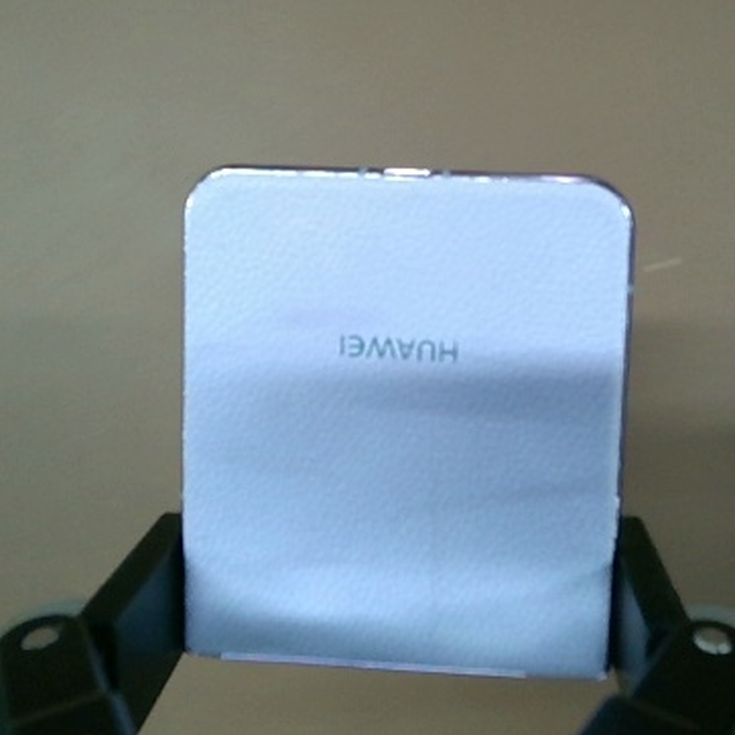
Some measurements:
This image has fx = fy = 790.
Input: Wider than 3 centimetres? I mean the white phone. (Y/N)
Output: Y
